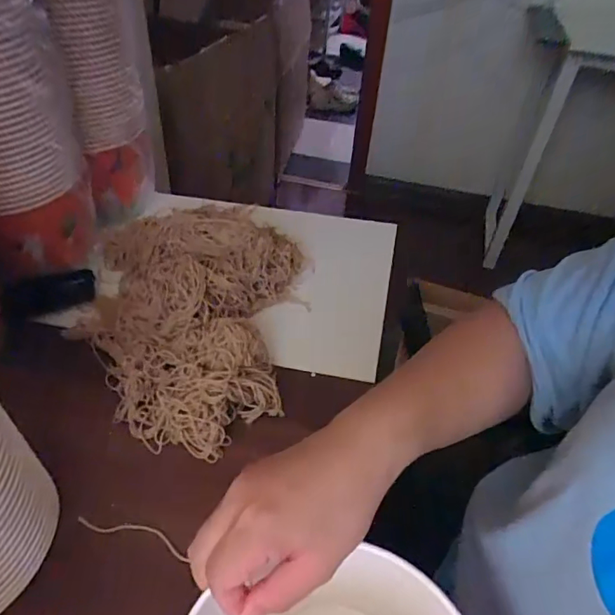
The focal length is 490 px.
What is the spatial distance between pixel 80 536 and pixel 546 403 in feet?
1.32

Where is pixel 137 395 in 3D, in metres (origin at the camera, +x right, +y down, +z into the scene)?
(-0.180, 0.093, 0.517)

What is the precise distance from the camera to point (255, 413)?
20.58 inches

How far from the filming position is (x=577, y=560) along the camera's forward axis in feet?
0.77

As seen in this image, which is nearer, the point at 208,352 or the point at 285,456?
the point at 285,456

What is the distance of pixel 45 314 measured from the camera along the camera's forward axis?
60.8 cm

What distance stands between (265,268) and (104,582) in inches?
15.63

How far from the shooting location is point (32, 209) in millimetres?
585

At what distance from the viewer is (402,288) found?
0.74 metres

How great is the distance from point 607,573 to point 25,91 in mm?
641

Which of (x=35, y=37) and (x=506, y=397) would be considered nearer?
(x=506, y=397)

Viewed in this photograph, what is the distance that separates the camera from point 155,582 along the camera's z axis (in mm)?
400

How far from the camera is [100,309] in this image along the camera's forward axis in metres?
0.63

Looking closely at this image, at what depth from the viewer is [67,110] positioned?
22.34 inches

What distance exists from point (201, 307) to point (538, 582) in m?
0.43

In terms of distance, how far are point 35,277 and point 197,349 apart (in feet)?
0.84

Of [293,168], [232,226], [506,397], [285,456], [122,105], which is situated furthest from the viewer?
[293,168]

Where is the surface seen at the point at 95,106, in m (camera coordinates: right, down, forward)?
(-0.325, -0.308, 0.747)

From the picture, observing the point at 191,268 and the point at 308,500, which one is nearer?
the point at 308,500

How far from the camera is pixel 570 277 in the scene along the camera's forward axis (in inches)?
13.25

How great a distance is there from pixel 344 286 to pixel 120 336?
1.048 ft

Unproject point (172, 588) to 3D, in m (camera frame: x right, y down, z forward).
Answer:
(-0.109, 0.228, 0.395)

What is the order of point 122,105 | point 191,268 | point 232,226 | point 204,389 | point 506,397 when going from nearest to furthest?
point 506,397 < point 204,389 < point 191,268 < point 232,226 < point 122,105
